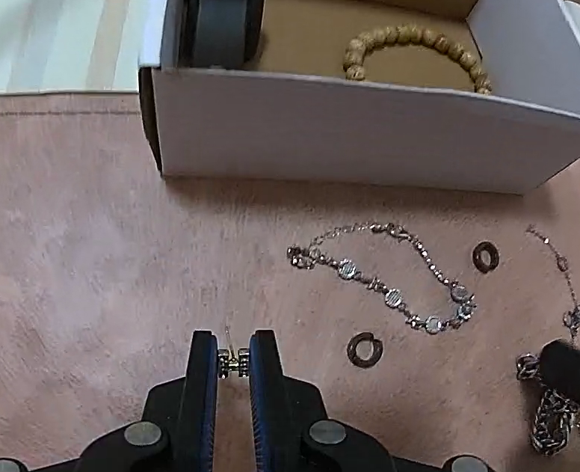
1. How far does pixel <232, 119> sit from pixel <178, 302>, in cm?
7.0 cm.
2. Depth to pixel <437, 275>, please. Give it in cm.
19.1 cm.
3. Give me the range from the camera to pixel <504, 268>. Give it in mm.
200 mm.
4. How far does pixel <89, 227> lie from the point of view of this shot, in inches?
6.6 in.
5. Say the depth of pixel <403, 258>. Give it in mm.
191 mm.
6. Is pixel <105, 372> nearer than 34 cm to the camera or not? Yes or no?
Yes.
